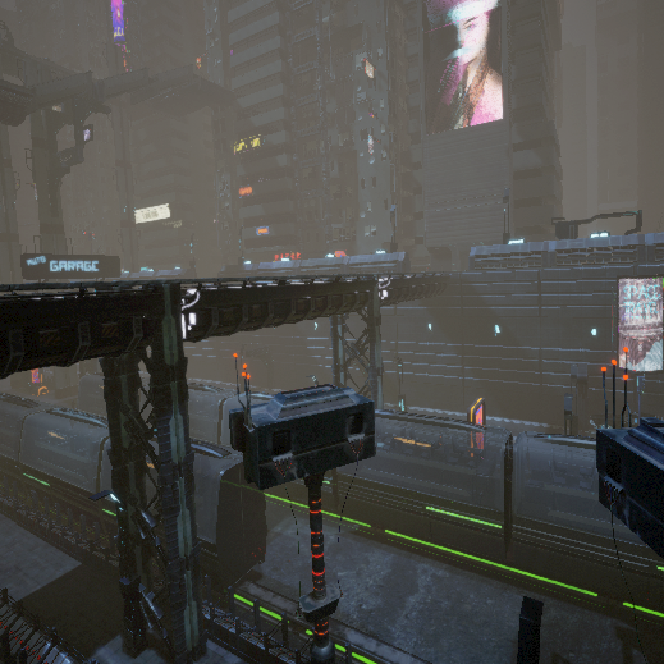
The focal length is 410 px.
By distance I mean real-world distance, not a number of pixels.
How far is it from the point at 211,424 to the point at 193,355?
1038 inches

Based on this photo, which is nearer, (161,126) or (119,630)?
(119,630)

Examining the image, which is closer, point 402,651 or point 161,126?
point 402,651

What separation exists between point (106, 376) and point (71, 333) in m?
4.19

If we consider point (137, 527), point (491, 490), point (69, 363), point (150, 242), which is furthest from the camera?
point (150, 242)

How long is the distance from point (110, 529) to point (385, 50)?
5308 cm

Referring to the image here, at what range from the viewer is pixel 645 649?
1427 cm

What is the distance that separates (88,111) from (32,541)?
40225mm

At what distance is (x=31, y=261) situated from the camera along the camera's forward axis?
33.0m

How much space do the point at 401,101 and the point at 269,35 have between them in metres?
19.5

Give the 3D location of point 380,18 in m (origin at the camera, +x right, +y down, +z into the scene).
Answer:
(5.87, -37.60, 46.42)

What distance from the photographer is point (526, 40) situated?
39968 mm

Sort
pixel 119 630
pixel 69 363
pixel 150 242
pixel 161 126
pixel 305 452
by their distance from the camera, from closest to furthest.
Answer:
pixel 305 452
pixel 69 363
pixel 119 630
pixel 161 126
pixel 150 242

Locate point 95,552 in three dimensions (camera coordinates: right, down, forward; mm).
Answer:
(-10084, 9343, 18644)

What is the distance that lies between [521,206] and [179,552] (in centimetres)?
4418

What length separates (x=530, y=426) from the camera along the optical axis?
31261 millimetres

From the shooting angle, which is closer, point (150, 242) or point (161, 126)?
point (161, 126)

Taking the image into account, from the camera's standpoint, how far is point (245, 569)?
17595mm

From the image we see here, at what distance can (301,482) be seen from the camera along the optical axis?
22.6 m

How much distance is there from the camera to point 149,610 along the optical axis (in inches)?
555

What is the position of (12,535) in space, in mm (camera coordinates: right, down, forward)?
(-15761, 9964, 21647)

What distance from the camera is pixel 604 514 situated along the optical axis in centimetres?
1714

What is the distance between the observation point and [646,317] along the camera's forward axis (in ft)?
88.8
